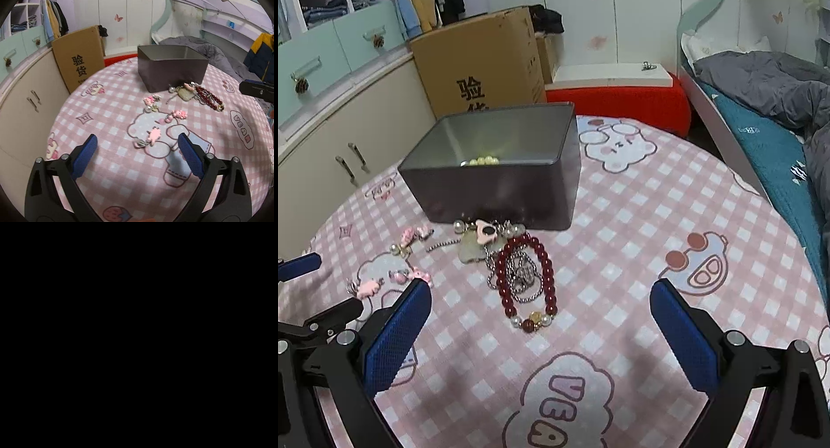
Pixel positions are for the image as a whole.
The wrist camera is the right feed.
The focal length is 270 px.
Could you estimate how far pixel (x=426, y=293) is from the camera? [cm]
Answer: Depth: 10 cm.
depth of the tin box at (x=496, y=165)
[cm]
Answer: I'd say 18 cm.
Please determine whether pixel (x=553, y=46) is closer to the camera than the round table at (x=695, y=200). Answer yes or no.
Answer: no
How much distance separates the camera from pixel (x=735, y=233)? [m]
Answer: 0.19 m.
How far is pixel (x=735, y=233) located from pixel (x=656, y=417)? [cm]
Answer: Somewhere around 16 cm.
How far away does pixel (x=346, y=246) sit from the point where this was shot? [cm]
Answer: Close to 24 cm.
